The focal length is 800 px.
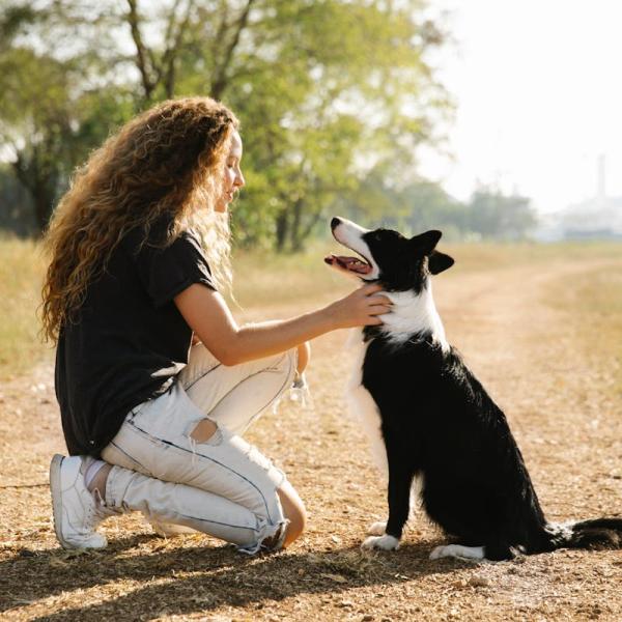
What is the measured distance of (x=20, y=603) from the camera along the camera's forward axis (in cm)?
285

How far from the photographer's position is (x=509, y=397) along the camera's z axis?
24.5 ft

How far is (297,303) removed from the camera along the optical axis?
49.7 ft

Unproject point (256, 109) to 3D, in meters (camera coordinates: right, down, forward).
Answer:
(-1.59, -5.87, 23.23)

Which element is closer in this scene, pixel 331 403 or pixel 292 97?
pixel 331 403

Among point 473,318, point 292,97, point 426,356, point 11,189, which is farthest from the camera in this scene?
point 11,189

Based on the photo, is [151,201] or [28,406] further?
[28,406]

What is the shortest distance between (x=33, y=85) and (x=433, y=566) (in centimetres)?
2294

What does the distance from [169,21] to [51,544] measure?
19894mm

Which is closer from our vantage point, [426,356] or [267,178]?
[426,356]

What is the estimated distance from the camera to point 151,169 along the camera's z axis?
3.39 metres

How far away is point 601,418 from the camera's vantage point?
6680mm

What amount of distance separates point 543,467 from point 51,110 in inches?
963

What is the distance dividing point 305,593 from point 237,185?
1895mm

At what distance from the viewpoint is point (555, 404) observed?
721 centimetres

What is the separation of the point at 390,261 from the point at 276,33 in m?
19.4

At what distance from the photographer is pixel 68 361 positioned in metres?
3.29

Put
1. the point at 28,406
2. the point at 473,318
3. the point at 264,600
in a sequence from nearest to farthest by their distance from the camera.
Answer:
the point at 264,600
the point at 28,406
the point at 473,318

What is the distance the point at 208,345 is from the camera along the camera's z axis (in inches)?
129

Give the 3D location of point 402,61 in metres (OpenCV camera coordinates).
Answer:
(2.54, -6.90, 22.06)

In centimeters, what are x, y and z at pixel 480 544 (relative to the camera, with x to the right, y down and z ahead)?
(74, 102, 348)

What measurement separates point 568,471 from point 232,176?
9.70 feet

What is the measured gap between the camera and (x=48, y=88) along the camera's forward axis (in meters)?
23.5
